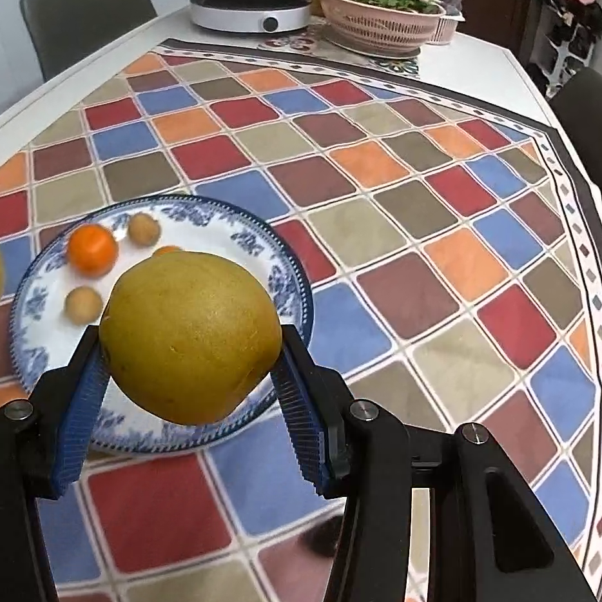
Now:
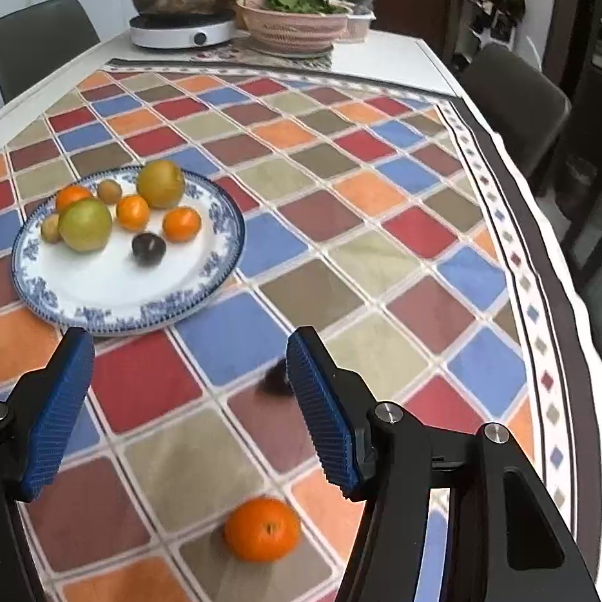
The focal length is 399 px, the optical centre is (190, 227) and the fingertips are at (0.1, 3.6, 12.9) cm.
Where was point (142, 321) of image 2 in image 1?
[163, 441]
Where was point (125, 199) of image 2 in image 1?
[160, 249]
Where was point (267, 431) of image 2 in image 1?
[299, 591]
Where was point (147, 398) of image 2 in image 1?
[162, 538]
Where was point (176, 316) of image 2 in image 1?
[211, 441]
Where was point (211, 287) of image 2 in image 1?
[261, 405]
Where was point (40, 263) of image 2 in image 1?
[45, 325]
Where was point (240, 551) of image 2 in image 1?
out of view
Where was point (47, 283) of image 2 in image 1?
[50, 357]
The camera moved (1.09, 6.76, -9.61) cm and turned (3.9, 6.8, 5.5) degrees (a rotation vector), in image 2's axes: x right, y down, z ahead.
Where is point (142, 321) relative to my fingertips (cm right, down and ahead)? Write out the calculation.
In image 1: (163, 441)
Lens distortion: too large to triangulate
Depth by eye: about 28.6 cm
Right of the camera: about -3.5 cm
Down from the camera: about 6.9 cm
From the fingertips = (right, down, depth) - fingertips = (-3.5, 6.9, 28.6) - (0.1, 3.6, 12.9) = (-3.6, 3.3, 15.7) cm
Between the fingers? no
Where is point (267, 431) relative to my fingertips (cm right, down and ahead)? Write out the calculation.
In image 1: (299, 591)
Lens distortion: too large to triangulate
Depth by eye: about 22.8 cm
Right of the camera: about 5.0 cm
Down from the camera: about 13.1 cm
From the fingertips = (right, down, depth) - fingertips = (5.0, 13.1, 22.8) - (0.1, 3.6, 12.9) = (4.9, 9.5, 9.9) cm
Between the fingers? no
